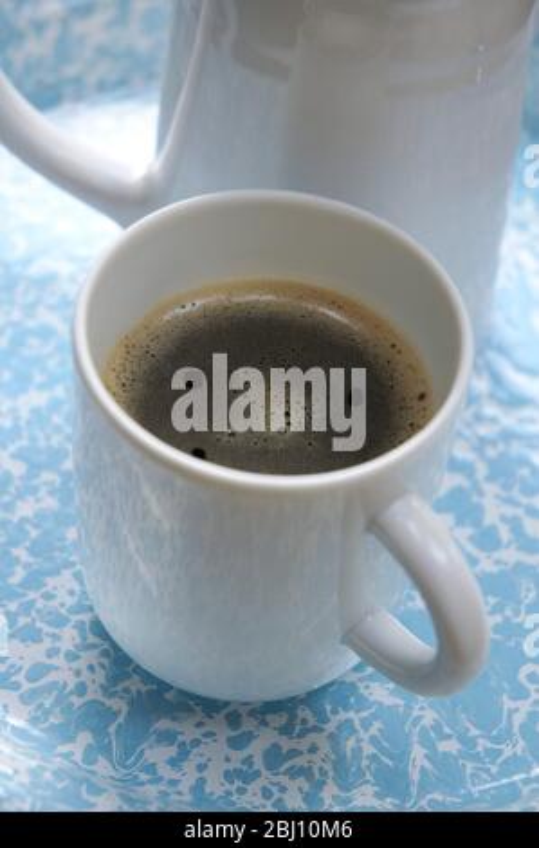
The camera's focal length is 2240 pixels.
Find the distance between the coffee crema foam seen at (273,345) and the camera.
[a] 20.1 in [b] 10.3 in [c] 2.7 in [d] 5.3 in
a
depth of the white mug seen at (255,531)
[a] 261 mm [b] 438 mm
b
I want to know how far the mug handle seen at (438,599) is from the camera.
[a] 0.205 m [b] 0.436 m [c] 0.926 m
b
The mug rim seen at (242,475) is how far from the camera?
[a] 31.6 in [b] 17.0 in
b
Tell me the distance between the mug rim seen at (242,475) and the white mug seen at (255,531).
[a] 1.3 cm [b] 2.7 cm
a
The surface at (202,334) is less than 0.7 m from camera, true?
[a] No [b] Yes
b
